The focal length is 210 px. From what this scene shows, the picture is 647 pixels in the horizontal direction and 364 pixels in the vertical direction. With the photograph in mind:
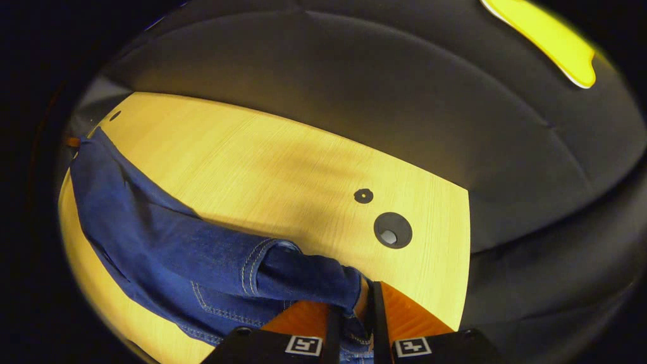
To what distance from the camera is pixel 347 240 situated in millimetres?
259

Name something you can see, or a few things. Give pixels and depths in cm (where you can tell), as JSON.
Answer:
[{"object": "table", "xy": [234, 152], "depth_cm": 31.3}, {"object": "jeans", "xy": [139, 235]}, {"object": "black cloth wall", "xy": [392, 83], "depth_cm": 20.1}]

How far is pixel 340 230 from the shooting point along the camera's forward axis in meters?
0.27

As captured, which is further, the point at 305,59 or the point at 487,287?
the point at 487,287

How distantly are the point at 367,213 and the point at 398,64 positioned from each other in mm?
230

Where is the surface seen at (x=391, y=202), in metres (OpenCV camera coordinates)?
(0.107, 0.036, 0.306)

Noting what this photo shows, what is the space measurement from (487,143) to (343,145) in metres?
0.24

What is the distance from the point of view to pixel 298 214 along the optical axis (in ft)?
0.89

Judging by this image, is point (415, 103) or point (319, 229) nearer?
point (415, 103)

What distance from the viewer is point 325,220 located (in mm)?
272

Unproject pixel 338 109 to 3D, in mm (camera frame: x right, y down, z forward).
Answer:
(20, -127, 293)

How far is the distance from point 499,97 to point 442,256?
0.27m

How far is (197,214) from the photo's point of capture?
0.24 metres

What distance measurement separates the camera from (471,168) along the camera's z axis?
0.862ft

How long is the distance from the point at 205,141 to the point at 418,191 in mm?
392

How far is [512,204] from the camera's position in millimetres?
263

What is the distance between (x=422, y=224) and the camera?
0.948 feet
